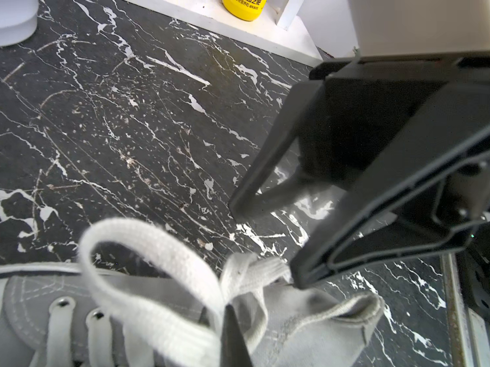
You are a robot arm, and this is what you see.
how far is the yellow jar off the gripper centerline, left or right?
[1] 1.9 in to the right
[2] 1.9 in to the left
1
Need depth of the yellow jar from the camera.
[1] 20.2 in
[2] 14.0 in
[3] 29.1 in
2
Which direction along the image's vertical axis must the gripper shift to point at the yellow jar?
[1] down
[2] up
2
